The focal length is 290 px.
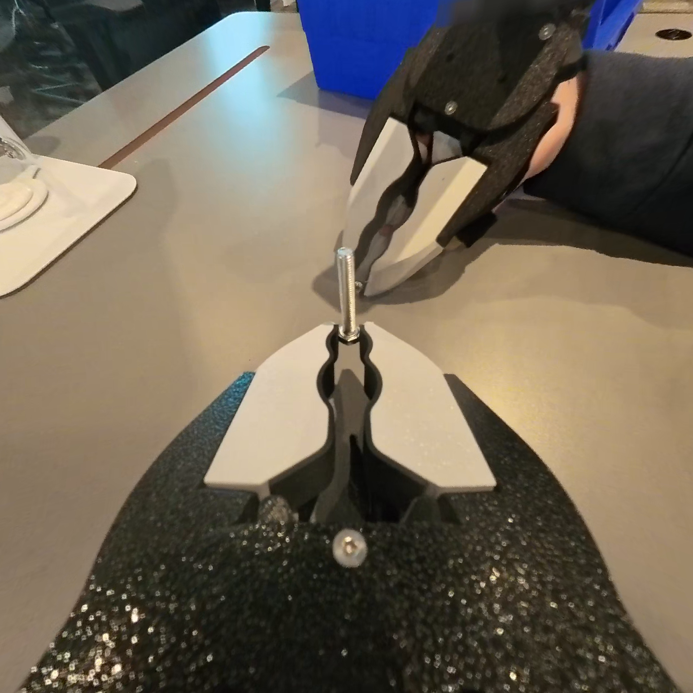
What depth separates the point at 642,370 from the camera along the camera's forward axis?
6.19 inches

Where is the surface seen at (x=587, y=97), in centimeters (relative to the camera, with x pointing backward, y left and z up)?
(-15.9, -13.2, 13.6)

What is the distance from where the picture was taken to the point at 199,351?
19.1 centimetres

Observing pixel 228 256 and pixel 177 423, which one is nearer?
pixel 177 423

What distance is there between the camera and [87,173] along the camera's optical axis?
12.14 inches

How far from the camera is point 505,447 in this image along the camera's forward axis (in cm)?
7.2

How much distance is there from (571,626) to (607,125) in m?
0.229

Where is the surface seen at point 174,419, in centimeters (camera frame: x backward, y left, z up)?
(-16.9, 10.0, -4.3)

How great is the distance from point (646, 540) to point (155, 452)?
23.6 cm

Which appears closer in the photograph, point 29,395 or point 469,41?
point 469,41

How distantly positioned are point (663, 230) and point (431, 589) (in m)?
0.253

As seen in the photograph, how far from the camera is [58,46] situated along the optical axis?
2244 millimetres

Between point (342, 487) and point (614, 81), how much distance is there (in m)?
0.255

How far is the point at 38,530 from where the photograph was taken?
0.146 meters

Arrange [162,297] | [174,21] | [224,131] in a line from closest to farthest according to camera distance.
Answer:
1. [162,297]
2. [224,131]
3. [174,21]

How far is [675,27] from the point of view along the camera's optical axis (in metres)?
0.356

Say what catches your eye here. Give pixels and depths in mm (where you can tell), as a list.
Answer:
- nut [359, 286]
- white board [56, 217]: 273 mm
- blue bin [356, 45]: 300 mm
- grey table [187, 337]: 197 mm

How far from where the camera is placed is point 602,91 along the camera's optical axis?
15.6 cm
